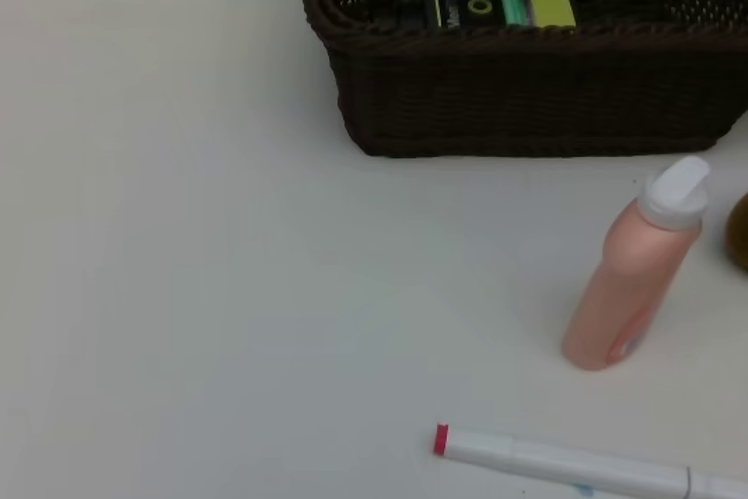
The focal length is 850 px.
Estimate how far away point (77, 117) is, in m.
0.584
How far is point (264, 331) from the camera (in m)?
0.472
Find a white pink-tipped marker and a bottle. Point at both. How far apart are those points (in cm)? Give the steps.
White pink-tipped marker: at (597, 468), depth ≈ 41.6 cm
Bottle: at (631, 268), depth ≈ 38.7 cm
Difference across the image ≈ 9.5 cm
Depth difference = 41.6 - 38.7 = 2.9 cm
Total distance = sqrt(difference across the image^2 + depth difference^2) = sqrt(9.5^2 + 2.9^2) = 9.9 cm
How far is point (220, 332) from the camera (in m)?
0.470
